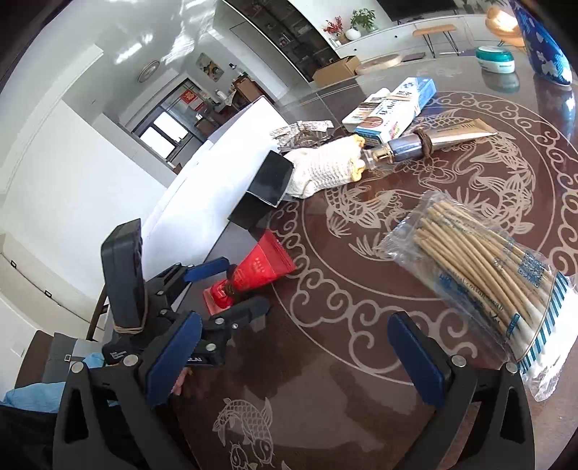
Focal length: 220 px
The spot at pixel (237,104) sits 3.749 meters from the camera.
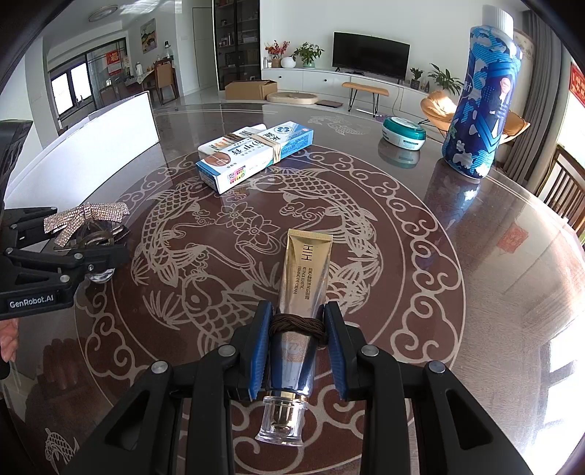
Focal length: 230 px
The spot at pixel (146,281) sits 0.141 meters from the camera.
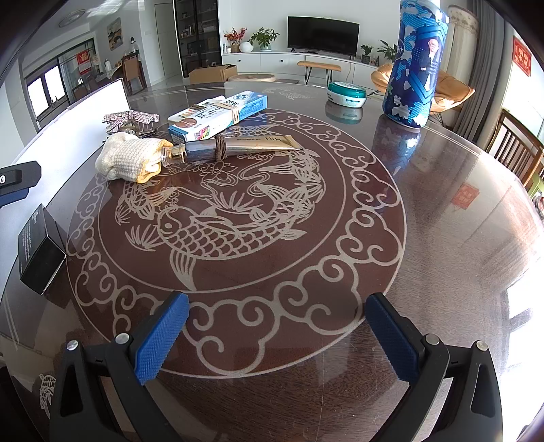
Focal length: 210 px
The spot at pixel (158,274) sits 0.122 meters from the camera.
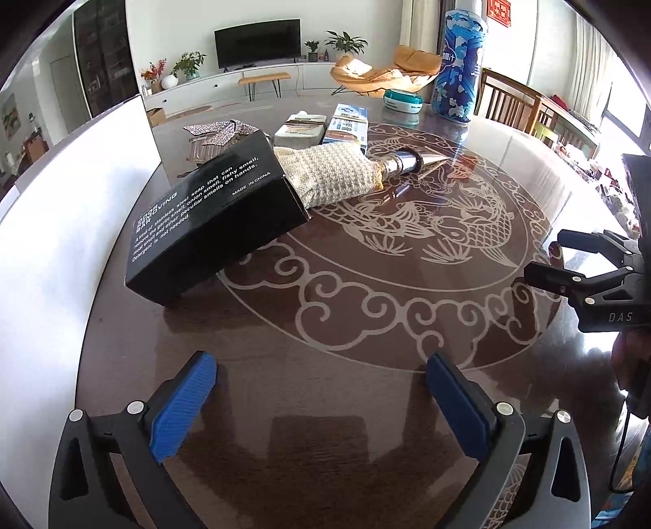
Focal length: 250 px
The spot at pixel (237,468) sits 0.091 meters from the camera.
